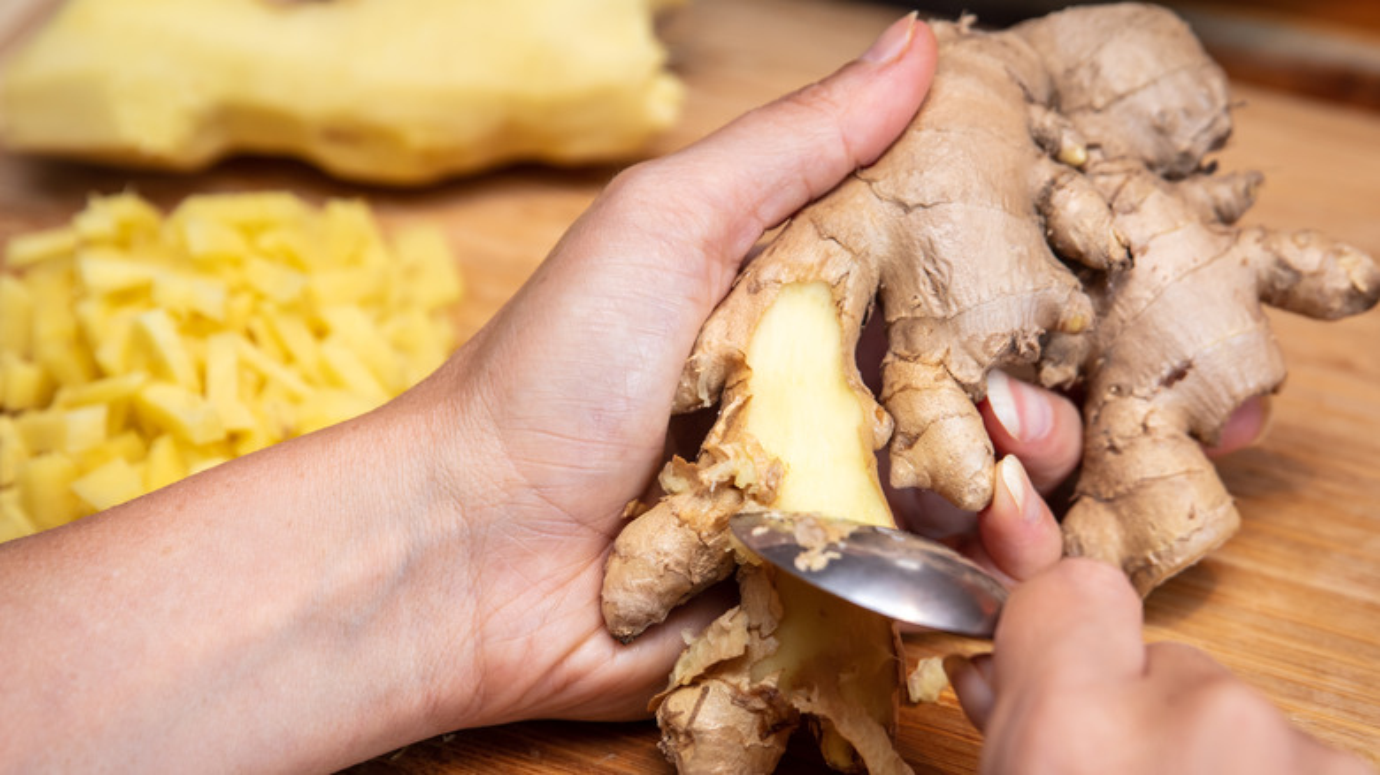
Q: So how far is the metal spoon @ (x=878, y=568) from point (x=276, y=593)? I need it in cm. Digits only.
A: 13.1
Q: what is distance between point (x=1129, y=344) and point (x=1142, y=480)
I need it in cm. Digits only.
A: 3.2
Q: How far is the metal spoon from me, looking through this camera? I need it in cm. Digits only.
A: 34.2
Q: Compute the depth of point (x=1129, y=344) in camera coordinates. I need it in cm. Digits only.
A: 42.0
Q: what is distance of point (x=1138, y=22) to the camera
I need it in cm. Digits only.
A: 44.7
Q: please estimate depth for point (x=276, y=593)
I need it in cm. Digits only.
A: 39.1
